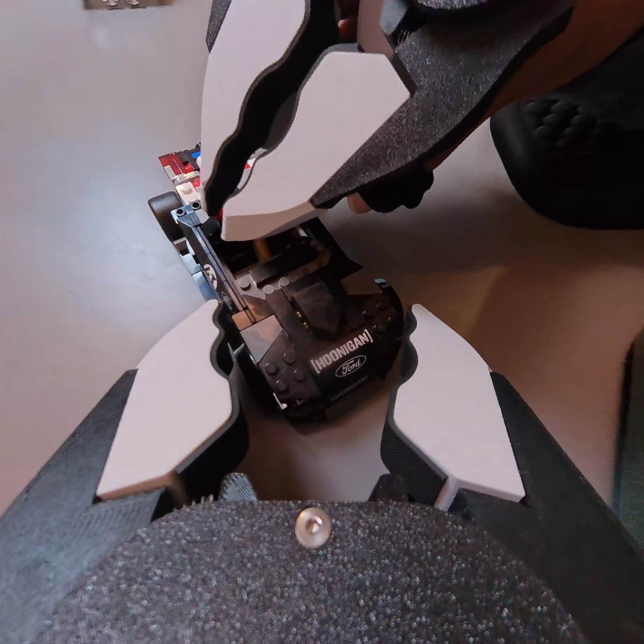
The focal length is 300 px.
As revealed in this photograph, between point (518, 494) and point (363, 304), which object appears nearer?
point (518, 494)

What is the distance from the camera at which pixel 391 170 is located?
86mm

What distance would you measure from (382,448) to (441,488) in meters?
0.018

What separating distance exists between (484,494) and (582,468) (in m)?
0.136

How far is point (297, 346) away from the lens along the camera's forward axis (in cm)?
12.0

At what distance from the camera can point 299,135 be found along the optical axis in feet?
0.314

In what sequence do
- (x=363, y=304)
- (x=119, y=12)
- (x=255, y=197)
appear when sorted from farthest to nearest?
1. (x=119, y=12)
2. (x=363, y=304)
3. (x=255, y=197)

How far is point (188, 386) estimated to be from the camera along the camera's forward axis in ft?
0.263

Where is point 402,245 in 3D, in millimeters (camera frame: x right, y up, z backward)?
(49, 47, -182)

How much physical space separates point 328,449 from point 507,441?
8.5 cm

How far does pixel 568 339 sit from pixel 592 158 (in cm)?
12.9

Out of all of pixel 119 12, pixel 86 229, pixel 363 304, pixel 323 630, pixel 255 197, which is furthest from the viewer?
pixel 119 12

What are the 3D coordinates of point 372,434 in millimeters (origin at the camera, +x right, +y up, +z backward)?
(25, -54, -141)

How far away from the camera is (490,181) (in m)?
0.209

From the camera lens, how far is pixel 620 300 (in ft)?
0.608

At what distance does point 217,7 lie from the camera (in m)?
0.095

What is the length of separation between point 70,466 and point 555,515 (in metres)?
0.096

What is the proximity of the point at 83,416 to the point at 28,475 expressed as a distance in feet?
0.090

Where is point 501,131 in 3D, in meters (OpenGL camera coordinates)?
(0.131, 0.140, -0.218)

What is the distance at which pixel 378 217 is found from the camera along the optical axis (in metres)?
0.188

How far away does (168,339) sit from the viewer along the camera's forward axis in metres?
0.097

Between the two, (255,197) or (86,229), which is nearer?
(255,197)
